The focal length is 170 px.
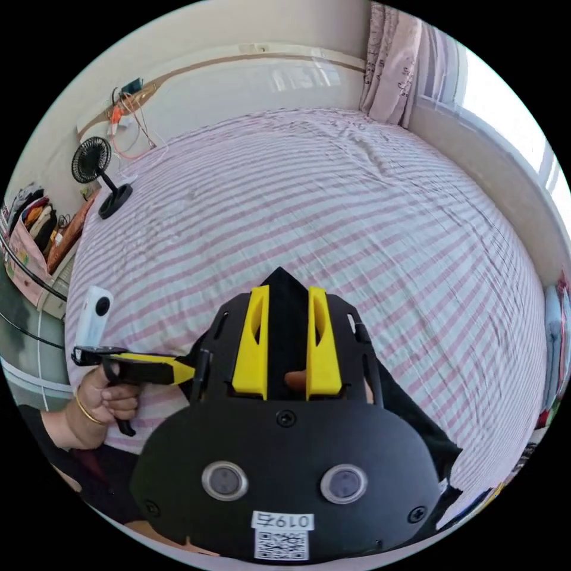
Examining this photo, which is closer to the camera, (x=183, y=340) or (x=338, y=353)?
(x=338, y=353)

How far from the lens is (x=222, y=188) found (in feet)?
1.031

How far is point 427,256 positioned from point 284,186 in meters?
0.309

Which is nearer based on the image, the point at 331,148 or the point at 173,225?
the point at 173,225

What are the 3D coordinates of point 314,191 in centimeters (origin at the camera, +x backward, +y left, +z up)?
(-30.0, -5.4, 19.9)

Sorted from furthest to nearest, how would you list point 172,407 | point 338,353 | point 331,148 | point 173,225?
point 331,148, point 173,225, point 172,407, point 338,353

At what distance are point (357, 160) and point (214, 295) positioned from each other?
519 mm

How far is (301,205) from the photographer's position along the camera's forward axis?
0.283 metres

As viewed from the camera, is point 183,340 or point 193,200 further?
point 193,200

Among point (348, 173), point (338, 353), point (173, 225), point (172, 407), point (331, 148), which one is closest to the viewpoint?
point (338, 353)

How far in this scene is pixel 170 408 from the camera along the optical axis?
0.152m

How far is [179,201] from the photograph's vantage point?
30.9cm

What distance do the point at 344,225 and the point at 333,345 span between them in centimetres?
24.3

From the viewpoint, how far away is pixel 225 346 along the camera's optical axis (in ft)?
0.242

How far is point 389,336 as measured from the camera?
0.191m

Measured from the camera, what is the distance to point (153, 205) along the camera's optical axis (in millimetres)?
318

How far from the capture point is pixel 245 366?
0.066 metres

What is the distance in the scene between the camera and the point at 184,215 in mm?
286

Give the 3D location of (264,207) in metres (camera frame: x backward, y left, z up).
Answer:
(-0.282, 0.043, 0.151)

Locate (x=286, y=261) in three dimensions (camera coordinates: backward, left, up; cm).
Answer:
(-23.7, 0.1, 4.1)

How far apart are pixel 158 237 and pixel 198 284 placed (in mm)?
168

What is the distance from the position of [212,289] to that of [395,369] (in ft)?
0.891

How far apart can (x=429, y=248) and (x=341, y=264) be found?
191 mm
